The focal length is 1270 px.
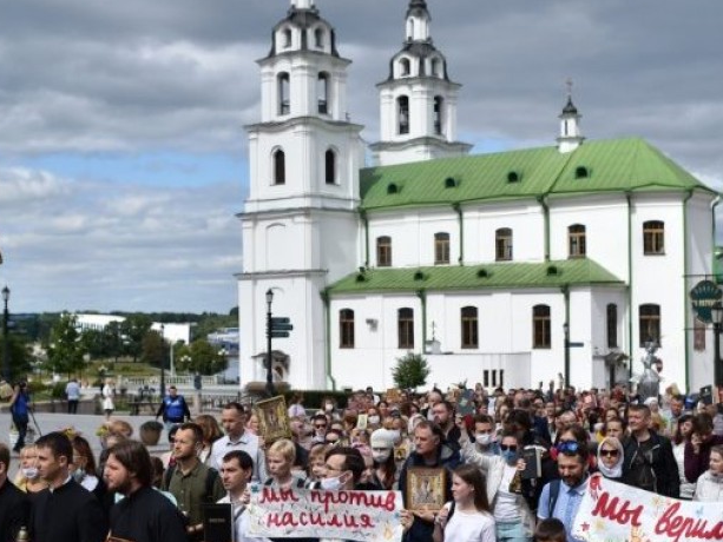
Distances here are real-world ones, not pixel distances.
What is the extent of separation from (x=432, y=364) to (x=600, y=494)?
5299 cm

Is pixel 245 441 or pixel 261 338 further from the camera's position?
pixel 261 338

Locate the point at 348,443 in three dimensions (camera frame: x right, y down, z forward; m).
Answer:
(-0.16, 2.11, 15.55)

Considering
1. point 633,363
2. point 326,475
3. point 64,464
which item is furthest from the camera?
point 633,363

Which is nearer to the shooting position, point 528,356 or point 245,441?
point 245,441

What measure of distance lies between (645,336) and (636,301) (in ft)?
6.10

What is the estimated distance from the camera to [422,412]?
22.5 meters

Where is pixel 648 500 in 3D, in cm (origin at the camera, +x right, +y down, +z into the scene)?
(208, 166, 923)

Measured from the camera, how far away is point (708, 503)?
8877 mm

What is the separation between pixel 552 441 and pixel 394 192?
5617 cm

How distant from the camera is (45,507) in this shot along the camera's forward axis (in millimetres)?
7890

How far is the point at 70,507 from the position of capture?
25.6 feet

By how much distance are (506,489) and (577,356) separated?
5085cm

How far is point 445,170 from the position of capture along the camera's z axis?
239ft

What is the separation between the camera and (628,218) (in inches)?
2493

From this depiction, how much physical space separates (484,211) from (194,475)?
60.5 m

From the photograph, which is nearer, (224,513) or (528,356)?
(224,513)

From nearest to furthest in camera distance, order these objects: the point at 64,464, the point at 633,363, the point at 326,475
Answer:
the point at 64,464, the point at 326,475, the point at 633,363

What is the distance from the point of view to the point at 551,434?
19.4 m

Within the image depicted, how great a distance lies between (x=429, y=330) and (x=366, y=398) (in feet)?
124

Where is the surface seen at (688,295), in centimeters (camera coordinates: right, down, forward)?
(1561, 116, 6089)

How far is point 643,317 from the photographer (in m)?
61.7

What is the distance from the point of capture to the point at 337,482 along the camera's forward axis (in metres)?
9.79
